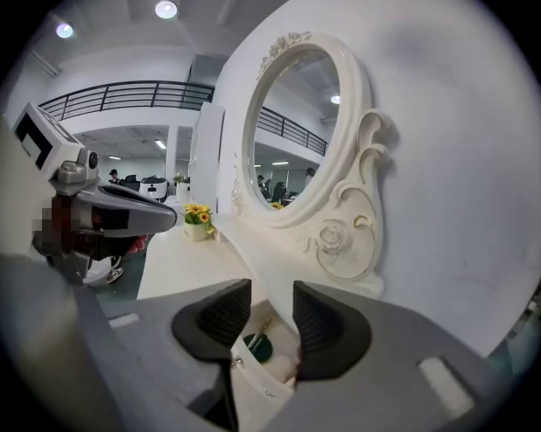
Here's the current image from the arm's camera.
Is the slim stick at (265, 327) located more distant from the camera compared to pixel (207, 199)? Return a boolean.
false
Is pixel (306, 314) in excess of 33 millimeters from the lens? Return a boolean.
true
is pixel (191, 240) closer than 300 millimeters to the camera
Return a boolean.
false
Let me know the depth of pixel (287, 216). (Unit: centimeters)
Somewhere near 33.6 centimeters.
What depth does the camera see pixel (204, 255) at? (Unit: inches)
It's roughly 17.8 inches from the lens.
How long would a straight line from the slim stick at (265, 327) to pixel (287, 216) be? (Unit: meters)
About 0.255 meters.
